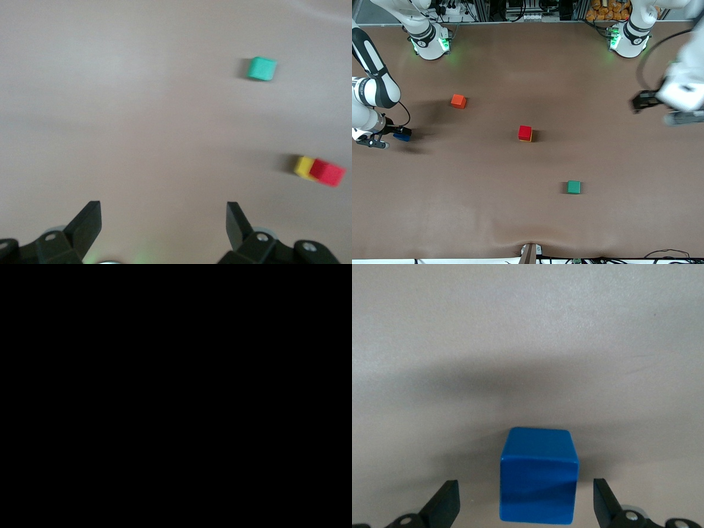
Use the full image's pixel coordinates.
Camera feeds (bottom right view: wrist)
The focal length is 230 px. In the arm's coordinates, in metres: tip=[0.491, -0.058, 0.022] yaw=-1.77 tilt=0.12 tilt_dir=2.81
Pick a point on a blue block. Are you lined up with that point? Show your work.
Blue block: pixel (539, 474)
Going straight down, the gripper lands at: (526, 482)
Error right in the picture ~ 0.010 m
Error up in the picture ~ 0.018 m
Picture right, in the arm's axes = (cos(yaw), sin(yaw)) = (cos(-1.77), sin(-1.77)) = (-0.198, -0.980)
Picture up, in the arm's axes = (-sin(yaw), cos(yaw)) = (0.980, -0.198)
Move = error right * picture right + error up * picture up = 0.010 * (-0.198, -0.980) + 0.018 * (0.980, -0.198) = (0.016, -0.013) m
New position = tip + move = (0.491, -0.058) + (0.016, -0.013) = (0.507, -0.071) m
Length of the move = sqrt(0.016**2 + (-0.013)**2) = 0.021 m
Lined up (within 0.02 m)? 0.021 >= 0.02, so no
